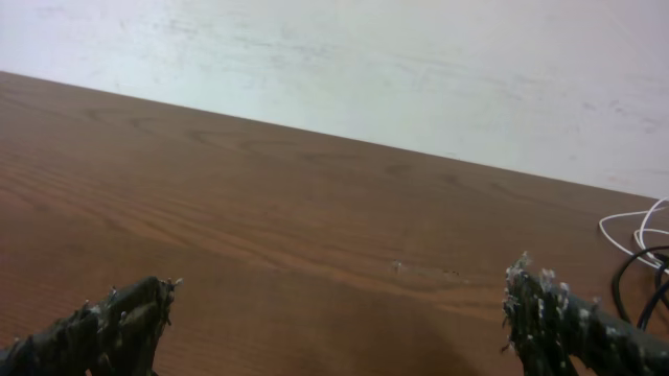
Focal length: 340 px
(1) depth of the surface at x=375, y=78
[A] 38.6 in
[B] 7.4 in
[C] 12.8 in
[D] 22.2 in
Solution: [D]
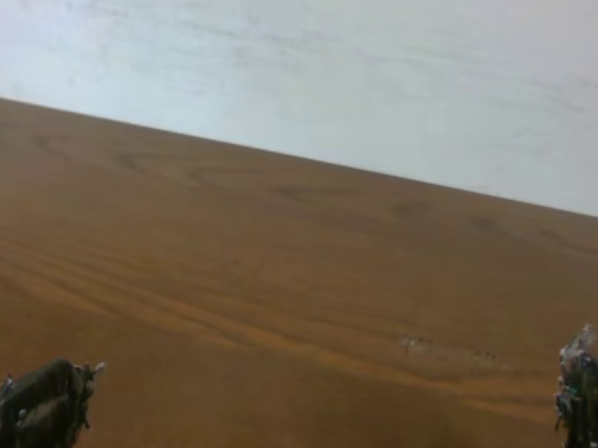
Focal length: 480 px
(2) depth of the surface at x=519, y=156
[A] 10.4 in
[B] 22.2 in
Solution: [B]
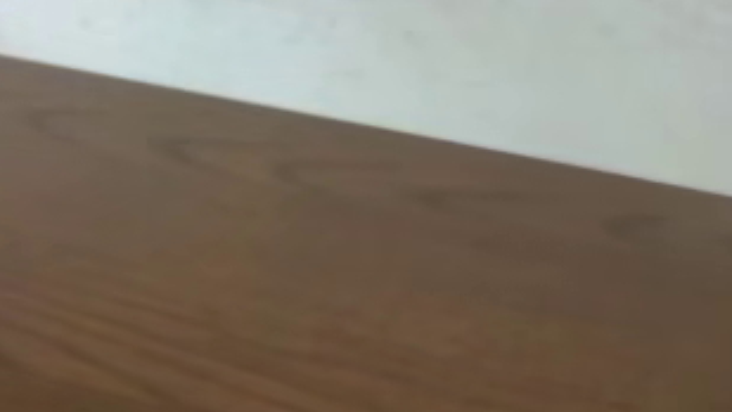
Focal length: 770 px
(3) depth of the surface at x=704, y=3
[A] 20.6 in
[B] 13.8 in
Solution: [A]
